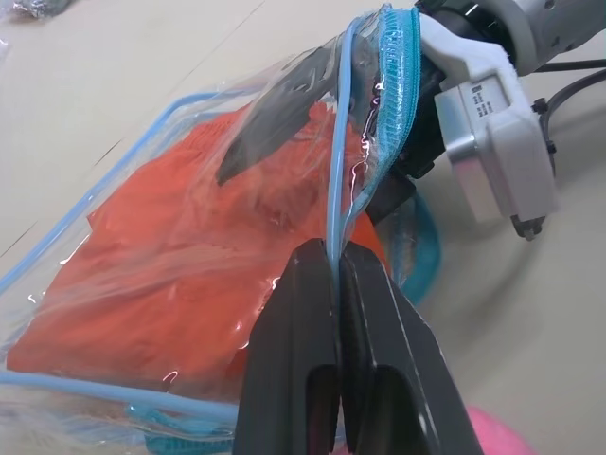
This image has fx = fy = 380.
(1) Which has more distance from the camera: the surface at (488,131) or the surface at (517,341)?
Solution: surface at (517,341)
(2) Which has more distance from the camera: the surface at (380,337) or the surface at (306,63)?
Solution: surface at (306,63)
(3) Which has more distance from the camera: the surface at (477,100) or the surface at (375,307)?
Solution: surface at (477,100)
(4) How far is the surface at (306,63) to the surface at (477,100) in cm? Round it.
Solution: 6
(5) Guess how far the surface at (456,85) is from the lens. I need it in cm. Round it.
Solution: 14
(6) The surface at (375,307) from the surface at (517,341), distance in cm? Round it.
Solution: 14
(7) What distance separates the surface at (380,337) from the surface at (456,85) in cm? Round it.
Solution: 12
